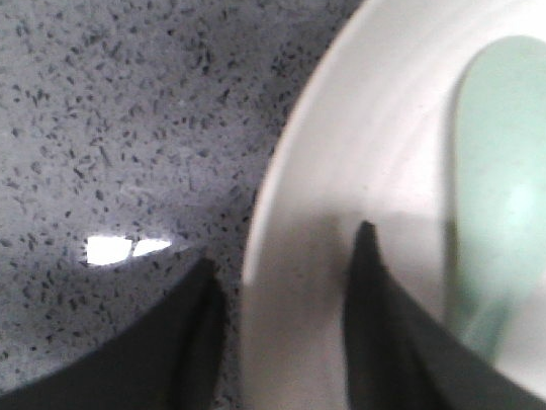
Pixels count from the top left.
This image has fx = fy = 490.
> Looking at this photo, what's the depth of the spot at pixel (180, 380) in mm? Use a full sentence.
Looking through the camera, the spot at pixel (180, 380) is about 82 mm away.
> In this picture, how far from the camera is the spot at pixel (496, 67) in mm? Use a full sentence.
In this image, the depth of the spot at pixel (496, 67) is roughly 126 mm.
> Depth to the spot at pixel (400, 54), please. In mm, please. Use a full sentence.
The image puts the spot at pixel (400, 54) at a depth of 118 mm.
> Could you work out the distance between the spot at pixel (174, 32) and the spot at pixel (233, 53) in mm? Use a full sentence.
The segment joining the spot at pixel (174, 32) and the spot at pixel (233, 53) has a length of 16 mm.
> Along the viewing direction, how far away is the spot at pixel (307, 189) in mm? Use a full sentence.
Relative to the camera, the spot at pixel (307, 189) sits at a depth of 120 mm.
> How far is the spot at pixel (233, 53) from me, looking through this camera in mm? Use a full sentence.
Measured from the camera, the spot at pixel (233, 53) is 131 mm away.
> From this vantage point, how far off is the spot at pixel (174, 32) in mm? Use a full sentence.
Along the camera's viewing axis, the spot at pixel (174, 32) is 131 mm out.
